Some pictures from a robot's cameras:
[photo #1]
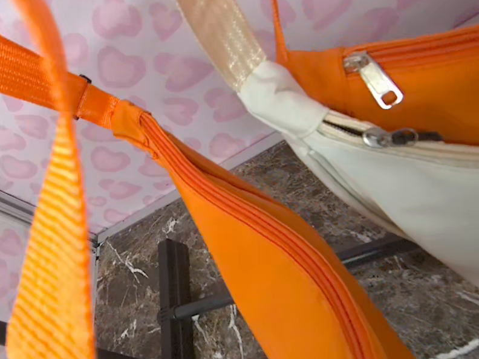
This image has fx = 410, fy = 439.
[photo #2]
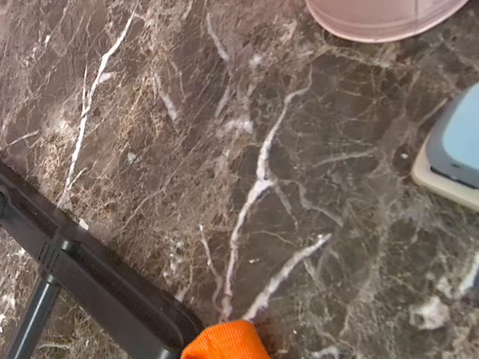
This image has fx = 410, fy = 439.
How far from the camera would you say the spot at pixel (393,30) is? around 0.242m
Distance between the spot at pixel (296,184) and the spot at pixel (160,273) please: around 0.101m
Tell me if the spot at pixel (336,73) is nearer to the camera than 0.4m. yes
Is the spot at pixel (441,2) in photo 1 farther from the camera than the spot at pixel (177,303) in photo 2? yes
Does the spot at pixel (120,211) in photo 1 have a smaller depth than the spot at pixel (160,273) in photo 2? no
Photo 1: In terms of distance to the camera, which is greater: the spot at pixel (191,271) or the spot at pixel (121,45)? the spot at pixel (191,271)
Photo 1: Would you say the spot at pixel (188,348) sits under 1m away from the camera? yes
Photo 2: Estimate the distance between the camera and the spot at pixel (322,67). around 0.265m
